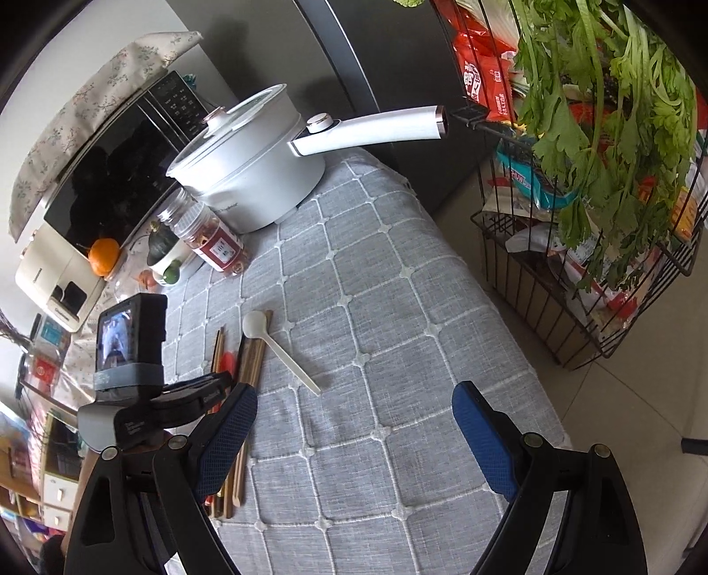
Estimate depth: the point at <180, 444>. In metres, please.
0.067 metres
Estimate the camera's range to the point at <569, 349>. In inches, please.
12.7 inches
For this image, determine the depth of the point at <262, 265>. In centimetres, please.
36.9 centimetres
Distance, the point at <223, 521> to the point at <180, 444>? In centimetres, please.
24.9 centimetres
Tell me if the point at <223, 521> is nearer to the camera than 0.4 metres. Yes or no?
yes
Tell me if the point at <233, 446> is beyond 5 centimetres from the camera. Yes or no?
yes
